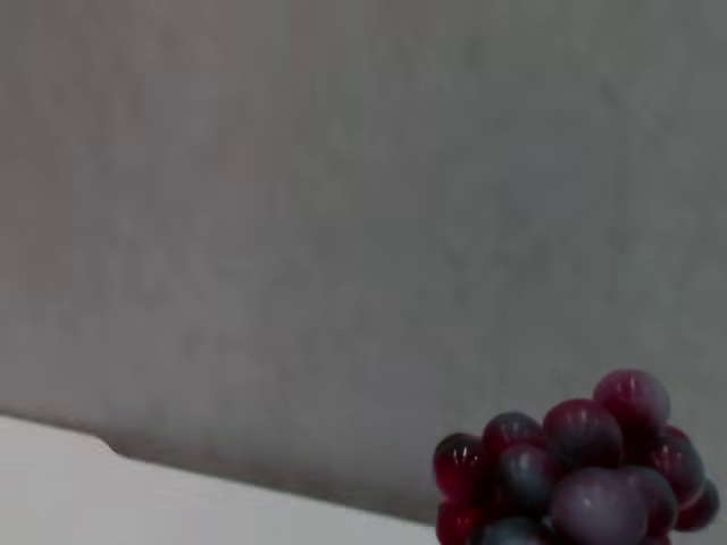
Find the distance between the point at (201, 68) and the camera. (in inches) 20.4in
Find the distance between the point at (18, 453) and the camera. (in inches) 22.8in
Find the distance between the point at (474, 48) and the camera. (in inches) 18.8in
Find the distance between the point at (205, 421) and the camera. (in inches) 23.5in
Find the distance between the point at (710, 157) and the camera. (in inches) 17.5in
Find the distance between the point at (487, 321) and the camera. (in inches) 20.2in
